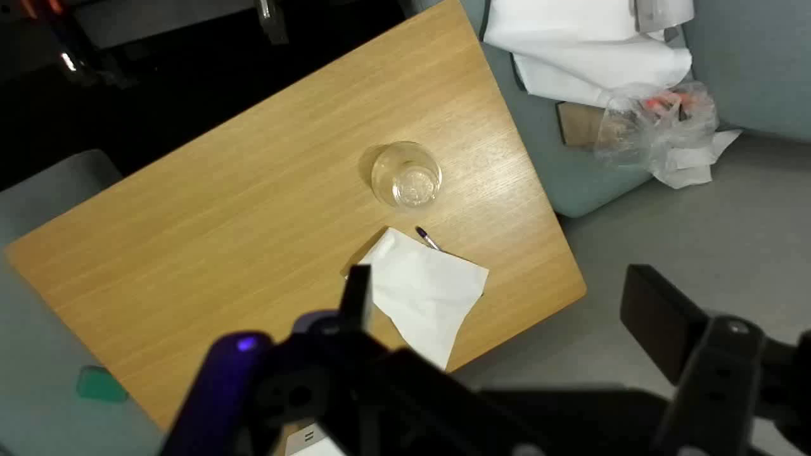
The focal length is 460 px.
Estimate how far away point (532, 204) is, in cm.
67.6
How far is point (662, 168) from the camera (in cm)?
88.8
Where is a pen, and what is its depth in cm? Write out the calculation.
Pixel: (421, 232)
Edges: (416, 226), (440, 251)
Size in pixels = sqrt((440 - 416)^2 + (251 - 226)^2) = 35 px
Physical size: about 5.1 cm
Depth = focal length * physical size / size in pixels = 460 * 5.1 / 35 = 67.0 cm
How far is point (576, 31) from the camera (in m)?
0.802
